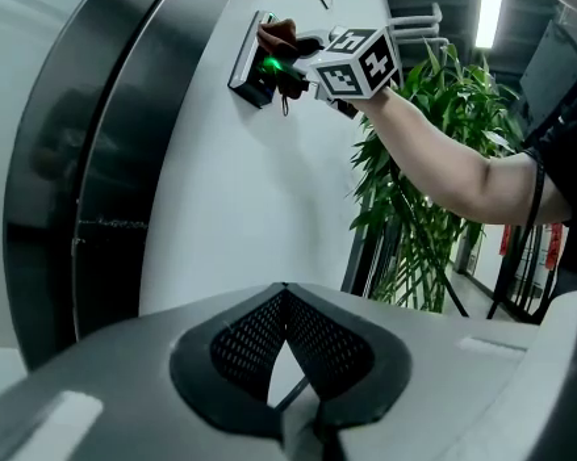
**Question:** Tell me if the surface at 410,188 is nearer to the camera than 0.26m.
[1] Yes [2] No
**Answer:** [2] No

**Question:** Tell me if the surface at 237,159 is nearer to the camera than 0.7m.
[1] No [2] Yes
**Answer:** [2] Yes

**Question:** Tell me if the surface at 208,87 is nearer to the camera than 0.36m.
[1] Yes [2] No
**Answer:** [1] Yes

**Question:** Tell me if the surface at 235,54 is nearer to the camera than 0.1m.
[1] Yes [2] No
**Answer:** [2] No

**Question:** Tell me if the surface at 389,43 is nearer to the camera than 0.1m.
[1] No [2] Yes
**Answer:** [1] No

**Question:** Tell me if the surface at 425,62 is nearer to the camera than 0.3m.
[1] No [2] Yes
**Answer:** [1] No

